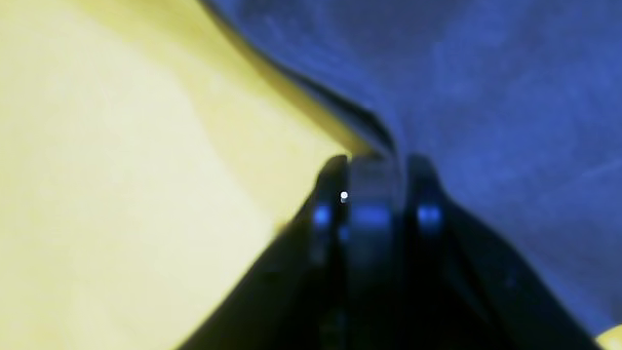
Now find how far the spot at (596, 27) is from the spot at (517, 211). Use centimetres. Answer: 4 cm
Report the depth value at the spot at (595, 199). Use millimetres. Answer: 112 mm
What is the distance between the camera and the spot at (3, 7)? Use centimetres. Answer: 11 cm
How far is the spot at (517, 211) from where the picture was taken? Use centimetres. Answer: 11 cm
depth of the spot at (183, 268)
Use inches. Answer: 5 in
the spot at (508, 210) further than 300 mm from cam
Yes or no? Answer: No
